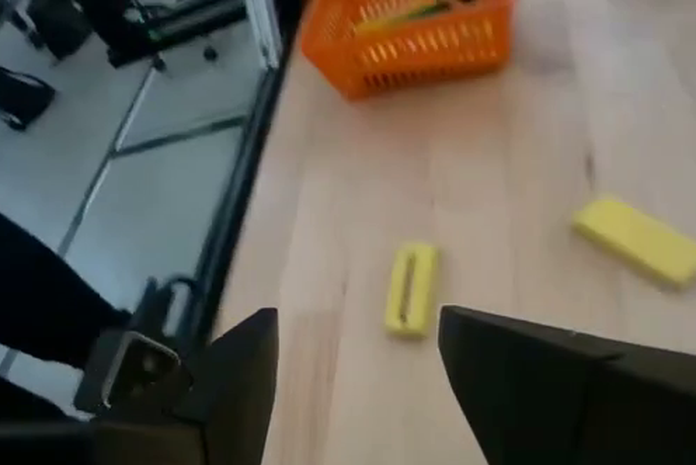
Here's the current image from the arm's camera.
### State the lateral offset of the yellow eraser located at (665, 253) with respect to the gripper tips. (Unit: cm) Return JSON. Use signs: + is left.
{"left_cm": -14.2}

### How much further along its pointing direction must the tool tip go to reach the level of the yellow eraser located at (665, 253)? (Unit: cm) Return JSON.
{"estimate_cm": 9.3}

